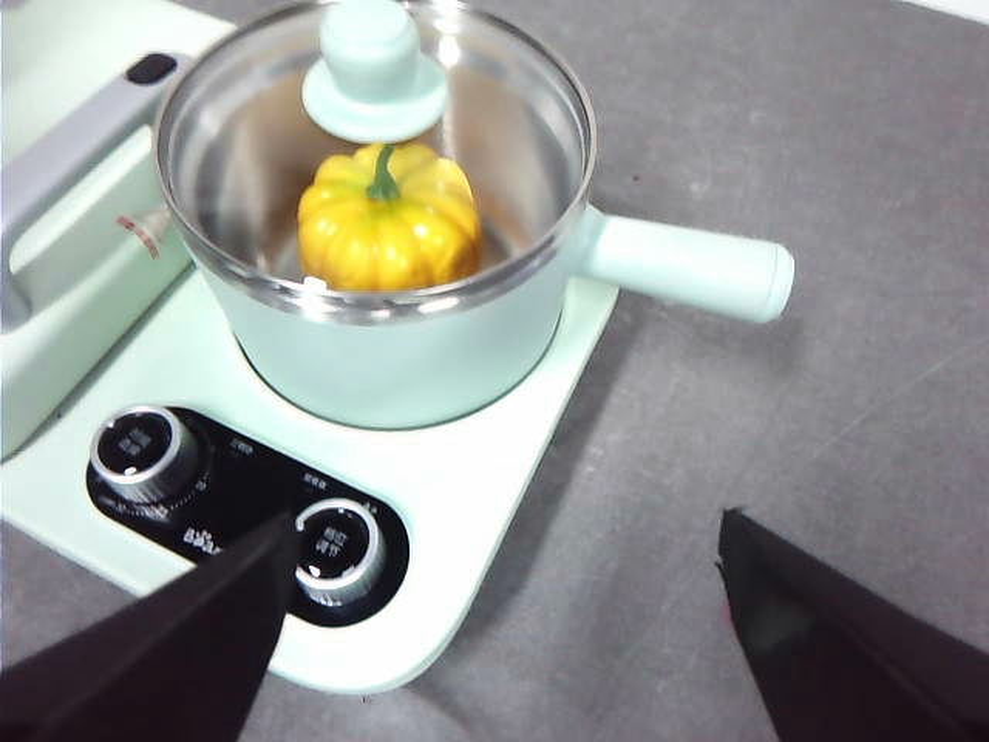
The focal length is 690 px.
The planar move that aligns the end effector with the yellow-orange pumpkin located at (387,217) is 5 centimeters left and 3 centimeters up.
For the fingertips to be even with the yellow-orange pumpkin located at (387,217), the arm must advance 18 centimeters.
